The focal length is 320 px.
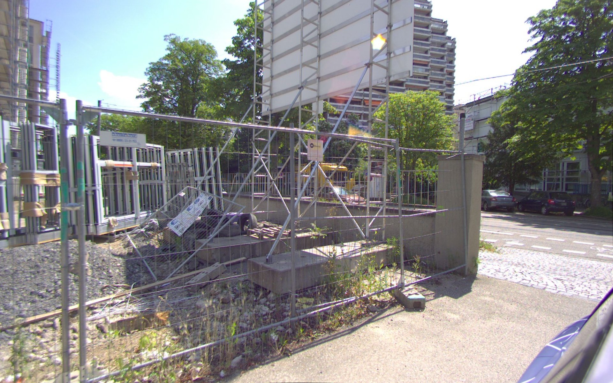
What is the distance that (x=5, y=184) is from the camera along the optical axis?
5781 mm

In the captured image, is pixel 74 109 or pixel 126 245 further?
pixel 126 245

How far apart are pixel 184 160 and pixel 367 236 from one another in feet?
22.9

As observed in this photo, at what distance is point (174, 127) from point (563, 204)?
88.2 feet

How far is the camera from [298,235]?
6.80m

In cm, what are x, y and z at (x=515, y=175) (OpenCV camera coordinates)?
(1721, -98, 2559)

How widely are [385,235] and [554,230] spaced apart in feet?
29.6

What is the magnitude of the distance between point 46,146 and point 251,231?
15.2 feet

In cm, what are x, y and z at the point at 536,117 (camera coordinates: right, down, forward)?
(1637, -469, 2211)

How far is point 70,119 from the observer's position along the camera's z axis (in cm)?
209

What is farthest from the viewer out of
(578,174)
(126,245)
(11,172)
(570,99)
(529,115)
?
(578,174)

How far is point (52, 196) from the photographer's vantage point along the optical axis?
264 inches

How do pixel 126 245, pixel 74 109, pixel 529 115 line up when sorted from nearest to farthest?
pixel 74 109 → pixel 126 245 → pixel 529 115

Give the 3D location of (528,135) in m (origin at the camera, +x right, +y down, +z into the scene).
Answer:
(15.18, -3.40, 21.26)

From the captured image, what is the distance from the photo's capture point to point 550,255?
781 cm

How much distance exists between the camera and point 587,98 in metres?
18.6

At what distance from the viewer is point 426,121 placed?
3064cm

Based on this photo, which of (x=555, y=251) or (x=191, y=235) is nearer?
(x=191, y=235)

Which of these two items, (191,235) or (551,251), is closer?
(191,235)

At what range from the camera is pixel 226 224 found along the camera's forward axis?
258 inches

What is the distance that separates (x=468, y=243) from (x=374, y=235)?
3398mm

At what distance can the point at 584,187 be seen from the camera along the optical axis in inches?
1121

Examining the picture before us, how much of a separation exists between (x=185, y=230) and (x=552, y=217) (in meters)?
19.3
